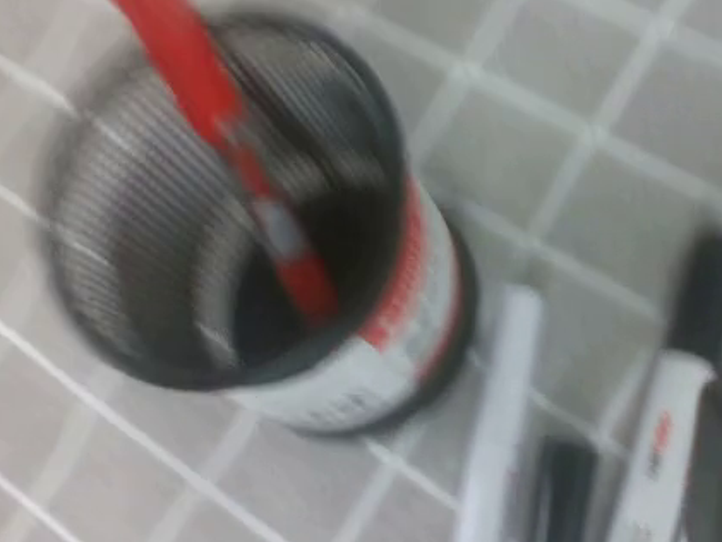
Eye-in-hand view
depth at the spot at pixel column 563, row 505: 28 cm.
the spot at pixel column 558, row 535 z-depth: 28 cm.
deeper object, the spot at pixel column 146, row 465 vs the spot at pixel column 36, row 45: The spot at pixel column 36, row 45.
estimated depth of the spot at pixel column 42, row 357: 36 cm.
the spot at pixel column 120, row 23 depth (from camera): 39 cm.
depth of the spot at pixel column 592, row 19: 33 cm.
